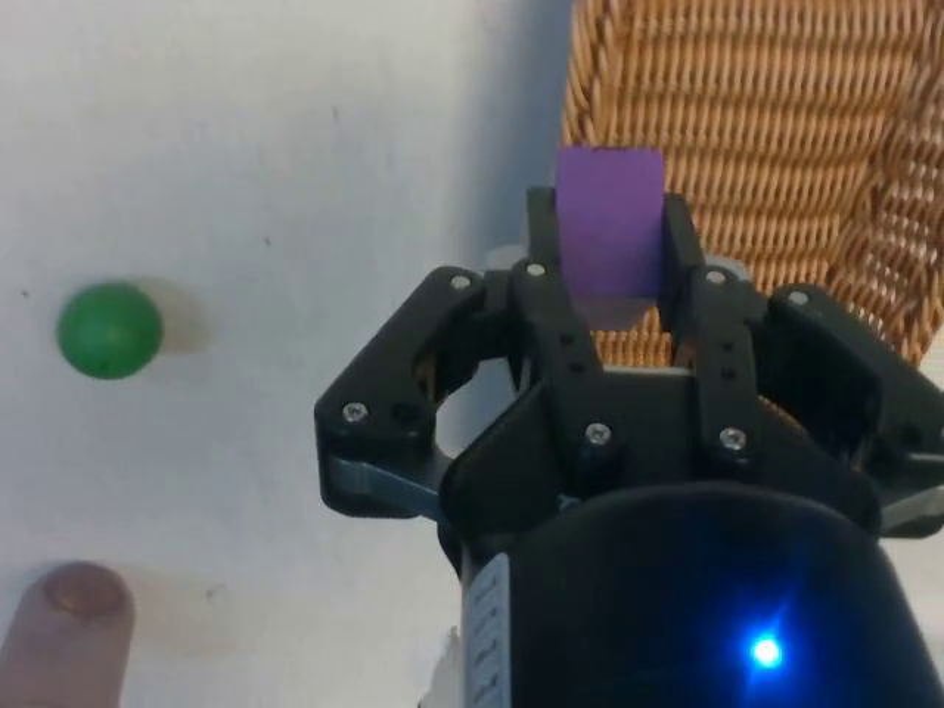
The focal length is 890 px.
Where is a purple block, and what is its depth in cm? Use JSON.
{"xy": [605, 235], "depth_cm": 21.2}
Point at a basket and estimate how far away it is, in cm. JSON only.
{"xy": [795, 132], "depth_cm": 39.7}
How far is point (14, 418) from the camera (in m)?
0.46
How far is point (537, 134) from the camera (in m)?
0.40
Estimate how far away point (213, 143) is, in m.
0.38
